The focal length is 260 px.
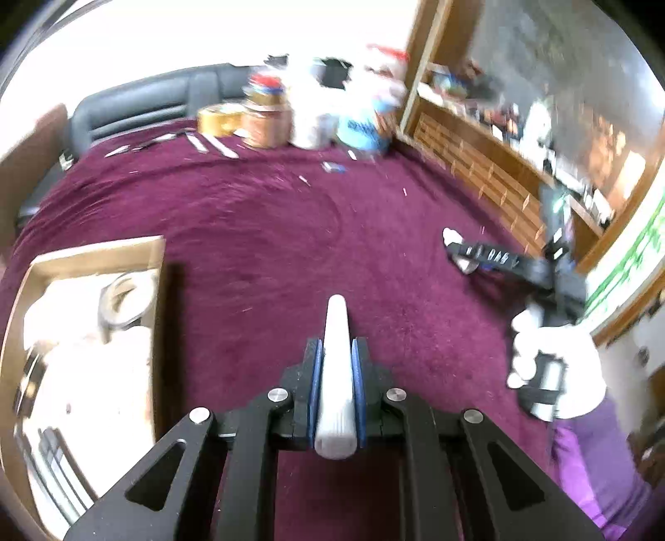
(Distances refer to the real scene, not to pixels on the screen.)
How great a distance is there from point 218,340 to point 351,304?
0.121 metres

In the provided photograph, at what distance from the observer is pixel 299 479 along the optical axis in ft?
0.436

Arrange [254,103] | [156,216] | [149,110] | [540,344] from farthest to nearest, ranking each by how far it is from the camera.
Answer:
1. [149,110]
2. [254,103]
3. [156,216]
4. [540,344]

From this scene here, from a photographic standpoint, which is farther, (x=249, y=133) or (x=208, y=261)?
(x=249, y=133)

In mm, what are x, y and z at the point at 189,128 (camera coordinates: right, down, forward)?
(-320, -338, 425)

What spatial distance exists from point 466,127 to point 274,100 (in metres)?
0.928

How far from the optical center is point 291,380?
0.083 meters

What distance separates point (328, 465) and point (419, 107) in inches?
60.33

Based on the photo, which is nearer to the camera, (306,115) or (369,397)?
(369,397)

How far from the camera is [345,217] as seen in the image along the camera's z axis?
1.022ft

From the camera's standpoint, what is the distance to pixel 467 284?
0.284 metres

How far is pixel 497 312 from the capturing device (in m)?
0.266

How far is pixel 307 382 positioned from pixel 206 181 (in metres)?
0.336

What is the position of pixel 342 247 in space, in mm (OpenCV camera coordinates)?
(10, -36, 277)

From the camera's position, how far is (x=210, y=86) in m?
0.897

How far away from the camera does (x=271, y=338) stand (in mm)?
197

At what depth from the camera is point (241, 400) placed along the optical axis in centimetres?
16.1

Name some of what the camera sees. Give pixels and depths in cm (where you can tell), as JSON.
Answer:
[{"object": "bottle", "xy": [450, 239], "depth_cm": 30.4}, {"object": "white tube", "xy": [334, 387]}, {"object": "tape roll", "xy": [218, 118], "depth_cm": 39.3}, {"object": "purple cloth", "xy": [258, 259], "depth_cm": 24.5}, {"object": "open cardboard box", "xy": [99, 249]}]
